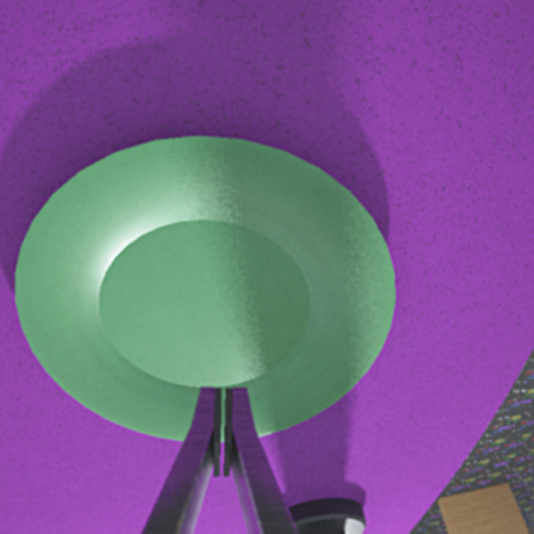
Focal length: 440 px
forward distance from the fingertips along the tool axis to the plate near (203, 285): 0.085 metres
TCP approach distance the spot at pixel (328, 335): 0.082 metres
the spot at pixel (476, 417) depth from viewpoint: 0.297 metres
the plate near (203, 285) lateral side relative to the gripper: left
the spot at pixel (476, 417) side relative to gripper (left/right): right
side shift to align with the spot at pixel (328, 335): 0.053 metres right
